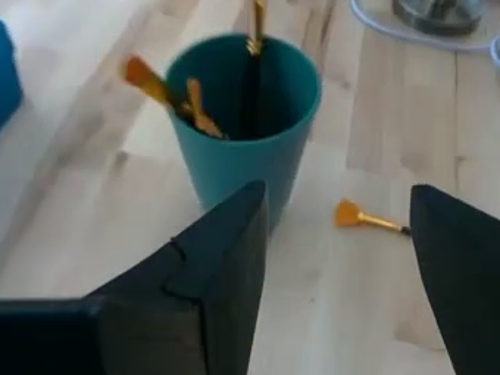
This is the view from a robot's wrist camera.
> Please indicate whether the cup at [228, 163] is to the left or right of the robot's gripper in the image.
Left
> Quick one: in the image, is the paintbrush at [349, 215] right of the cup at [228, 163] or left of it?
Right
